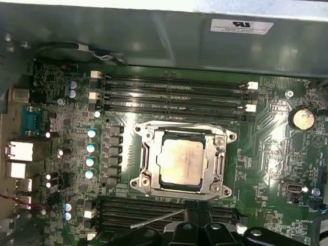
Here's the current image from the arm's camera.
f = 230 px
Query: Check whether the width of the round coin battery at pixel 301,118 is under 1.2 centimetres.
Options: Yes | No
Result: No
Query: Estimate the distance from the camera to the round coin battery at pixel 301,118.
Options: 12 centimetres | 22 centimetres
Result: 22 centimetres
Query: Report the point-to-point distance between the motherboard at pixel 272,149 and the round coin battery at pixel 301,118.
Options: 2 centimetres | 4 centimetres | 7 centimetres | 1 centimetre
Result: 4 centimetres
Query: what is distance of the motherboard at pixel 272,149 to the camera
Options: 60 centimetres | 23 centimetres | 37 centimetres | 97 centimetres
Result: 23 centimetres
